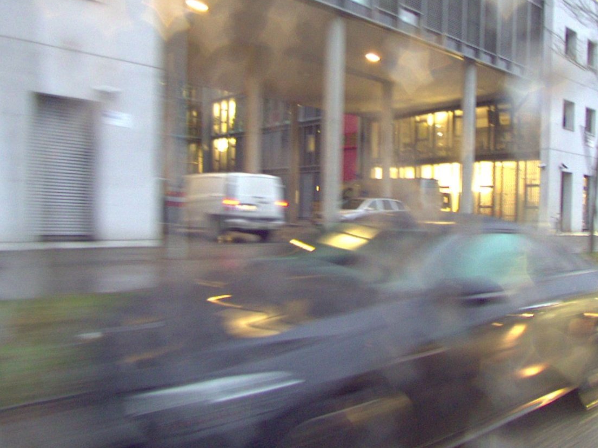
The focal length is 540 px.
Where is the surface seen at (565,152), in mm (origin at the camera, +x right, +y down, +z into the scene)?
(13217, -3401, 26699)

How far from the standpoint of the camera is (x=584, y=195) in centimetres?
2812

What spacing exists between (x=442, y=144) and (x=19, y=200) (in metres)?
26.6

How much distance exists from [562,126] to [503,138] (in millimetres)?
4434

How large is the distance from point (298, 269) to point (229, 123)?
47960 mm

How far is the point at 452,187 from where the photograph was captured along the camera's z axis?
3165 cm

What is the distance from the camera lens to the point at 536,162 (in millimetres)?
28159

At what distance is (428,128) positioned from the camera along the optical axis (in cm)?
3303

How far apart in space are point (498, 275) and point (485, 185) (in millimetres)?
27827

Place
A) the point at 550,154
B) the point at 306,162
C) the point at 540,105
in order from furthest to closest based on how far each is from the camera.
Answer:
the point at 306,162 → the point at 540,105 → the point at 550,154

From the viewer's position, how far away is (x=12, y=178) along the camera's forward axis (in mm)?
10627

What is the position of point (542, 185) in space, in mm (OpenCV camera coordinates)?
(11768, -1754, 26075)

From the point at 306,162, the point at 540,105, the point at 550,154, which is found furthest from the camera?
the point at 306,162

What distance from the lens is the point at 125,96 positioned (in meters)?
12.1

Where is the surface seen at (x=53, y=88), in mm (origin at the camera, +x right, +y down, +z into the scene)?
(-5052, -2676, 11059)

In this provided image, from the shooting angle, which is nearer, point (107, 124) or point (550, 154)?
point (107, 124)

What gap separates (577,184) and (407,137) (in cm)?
1041

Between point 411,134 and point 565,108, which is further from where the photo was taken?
point 411,134

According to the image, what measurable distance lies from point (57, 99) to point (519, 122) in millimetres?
24909

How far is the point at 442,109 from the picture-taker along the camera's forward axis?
32.1 m

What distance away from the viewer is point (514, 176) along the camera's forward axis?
29.1 metres

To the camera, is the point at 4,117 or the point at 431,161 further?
the point at 431,161

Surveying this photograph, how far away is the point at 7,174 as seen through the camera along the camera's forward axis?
10579 mm
